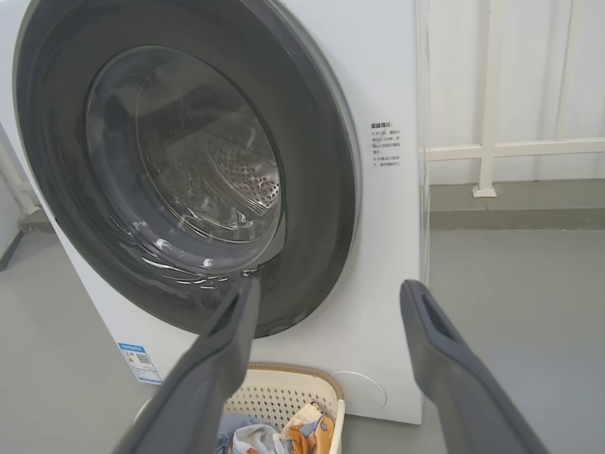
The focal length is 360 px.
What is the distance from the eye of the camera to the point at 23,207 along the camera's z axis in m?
1.72

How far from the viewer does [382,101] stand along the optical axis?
1.132ft

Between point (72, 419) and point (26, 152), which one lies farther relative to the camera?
point (72, 419)

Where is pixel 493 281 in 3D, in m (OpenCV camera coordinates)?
(0.469, 0.135, 0.867)

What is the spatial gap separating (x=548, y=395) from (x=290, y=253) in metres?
0.51

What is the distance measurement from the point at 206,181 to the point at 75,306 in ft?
2.75

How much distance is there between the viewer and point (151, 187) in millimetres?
552

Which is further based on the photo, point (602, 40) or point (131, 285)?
point (602, 40)

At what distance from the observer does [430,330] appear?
81mm

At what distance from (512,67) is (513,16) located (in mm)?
131

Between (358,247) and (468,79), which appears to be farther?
(468,79)

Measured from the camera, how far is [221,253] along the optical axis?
55.0cm

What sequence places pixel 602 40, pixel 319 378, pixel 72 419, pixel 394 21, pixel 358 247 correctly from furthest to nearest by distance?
pixel 602 40 > pixel 72 419 > pixel 319 378 > pixel 358 247 > pixel 394 21

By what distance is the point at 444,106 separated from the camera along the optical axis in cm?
108.3

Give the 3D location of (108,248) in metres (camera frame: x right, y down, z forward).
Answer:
(-0.289, 0.032, 0.542)

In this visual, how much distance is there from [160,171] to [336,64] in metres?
0.31

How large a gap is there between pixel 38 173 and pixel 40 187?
23mm

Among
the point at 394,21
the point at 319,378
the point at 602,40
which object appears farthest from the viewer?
the point at 602,40

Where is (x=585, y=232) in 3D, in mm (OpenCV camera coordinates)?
(809, 15, 986)

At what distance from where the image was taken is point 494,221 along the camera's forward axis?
3.535 feet

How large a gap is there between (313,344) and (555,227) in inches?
35.39

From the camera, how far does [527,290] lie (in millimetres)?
811

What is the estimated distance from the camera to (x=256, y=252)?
0.51 metres
